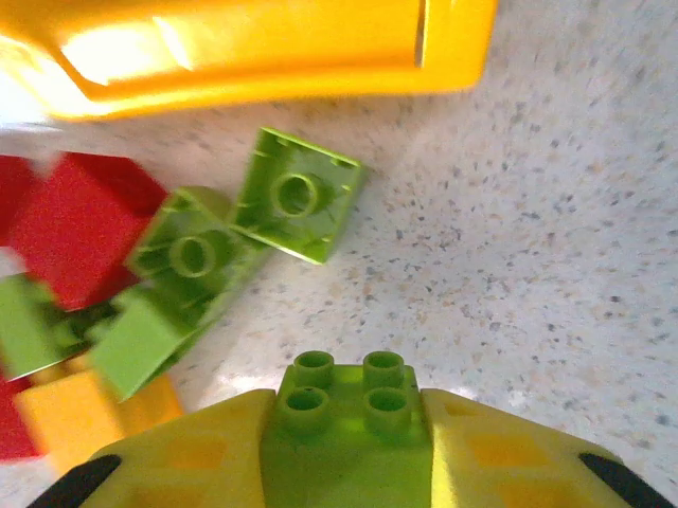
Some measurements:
**Question:** Where along the depth axis is the yellow-orange plastic bin seen at [265, 54], counting from the camera? (Unit: centimetres)
**Answer:** 10.0 cm

**Question:** What is the direct line distance between the small light-green plastic brick seen at [345, 411] and the yellow-orange plastic bin seen at [265, 54]? (Unit: centimetres)
**Answer:** 8.4 cm

**Question:** Along the viewing direction, how far away is the spot at [72, 32]? (Unit: centimetres)
**Answer:** 9.8 cm

**Question:** The spot at [93, 320] vs the small light-green plastic brick seen at [345, 411]: is the first one nearer the camera? (Y/N)
**Answer:** N

**Question:** How far off is the spot at [421, 466] from whoever took this picture? (Unit: centimetres)
**Answer:** 7.2 cm

**Question:** Which is nearest the camera out of the spot at [531, 448] and the spot at [426, 342]?
**Answer:** the spot at [531, 448]

**Question:** The spot at [52, 72] from the spot at [531, 448], distance? (Unit: centimetres)
**Answer:** 13.5 cm

